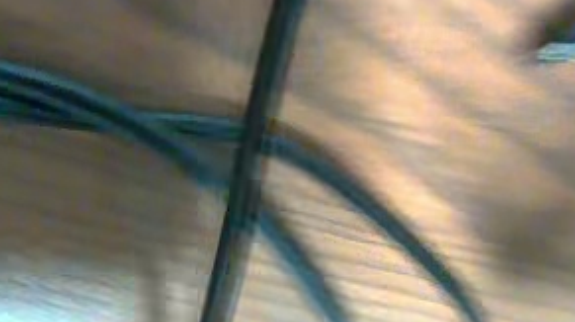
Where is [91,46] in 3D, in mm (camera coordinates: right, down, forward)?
(-31, -18, 99)

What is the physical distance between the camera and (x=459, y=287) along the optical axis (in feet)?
0.501

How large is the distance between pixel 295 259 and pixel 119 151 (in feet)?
0.140

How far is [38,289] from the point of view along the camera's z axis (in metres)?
0.103

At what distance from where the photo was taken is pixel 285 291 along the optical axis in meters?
0.128

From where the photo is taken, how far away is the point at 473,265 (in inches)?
6.03

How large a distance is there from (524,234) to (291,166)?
0.224 feet

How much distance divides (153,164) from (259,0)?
0.034 meters

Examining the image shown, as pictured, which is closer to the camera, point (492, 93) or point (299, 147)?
point (299, 147)

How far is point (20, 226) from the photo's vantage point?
0.099 meters

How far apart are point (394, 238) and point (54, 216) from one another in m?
0.072

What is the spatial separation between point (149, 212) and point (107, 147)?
1.4cm

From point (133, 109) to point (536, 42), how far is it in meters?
0.091

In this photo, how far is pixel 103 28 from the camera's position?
0.327 feet

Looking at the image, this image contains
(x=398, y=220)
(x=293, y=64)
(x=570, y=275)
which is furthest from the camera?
(x=570, y=275)

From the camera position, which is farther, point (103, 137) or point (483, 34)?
point (483, 34)

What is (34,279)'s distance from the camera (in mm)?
102

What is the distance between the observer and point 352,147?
129 mm

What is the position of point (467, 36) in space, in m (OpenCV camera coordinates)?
(0.036, -0.025, 0.137)

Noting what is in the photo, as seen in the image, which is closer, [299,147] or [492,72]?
[299,147]

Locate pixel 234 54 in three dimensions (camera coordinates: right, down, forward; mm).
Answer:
(-10, -18, 112)

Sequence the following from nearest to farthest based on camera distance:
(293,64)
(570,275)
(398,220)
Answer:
(293,64) → (398,220) → (570,275)

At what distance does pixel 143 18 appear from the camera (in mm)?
102
